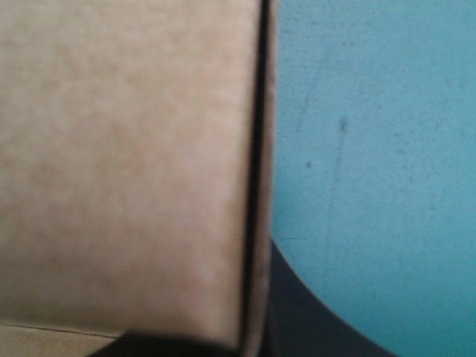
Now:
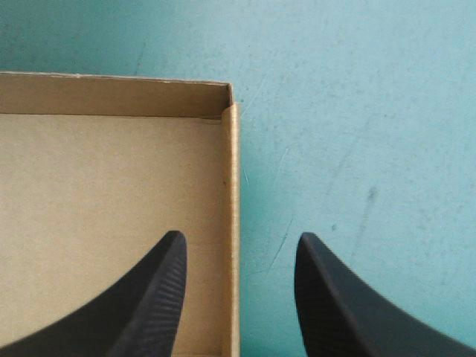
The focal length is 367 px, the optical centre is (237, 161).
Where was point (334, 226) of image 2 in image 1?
[309, 163]
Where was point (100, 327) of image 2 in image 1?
on the gripper
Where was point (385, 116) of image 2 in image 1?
[344, 44]
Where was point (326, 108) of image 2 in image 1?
[282, 45]
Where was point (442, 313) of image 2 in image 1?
[437, 238]
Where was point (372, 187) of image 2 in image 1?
[342, 118]
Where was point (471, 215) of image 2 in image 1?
[450, 131]
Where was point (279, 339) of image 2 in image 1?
hidden
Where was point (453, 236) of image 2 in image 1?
[434, 156]
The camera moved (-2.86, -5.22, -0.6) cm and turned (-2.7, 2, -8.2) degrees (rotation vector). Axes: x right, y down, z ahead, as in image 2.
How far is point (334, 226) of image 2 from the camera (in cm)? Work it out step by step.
Match in image 1: (309, 163)
Lens distortion: small
With the camera's turn undone = (309, 163) rotated by (2.7, -2, 8.2) degrees = (296, 155)
Shift in y = 155 − 226 = -71 px
Pixels from centre = 155 − 161 = -6 px
Depth = (focal length × move down − pixels from centre × move ahead) ÷ shift = (367 × (-5.22) − (-6) × (-0.6)) ÷ (-71) = (-1915.74 − 3.6) ÷ (-71) = -1919.34 ÷ (-71) = 27.0 cm
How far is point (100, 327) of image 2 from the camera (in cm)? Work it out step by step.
Match in image 1: it moves with the camera, so can't triangulate
Estimated depth ≈ 6.7 cm
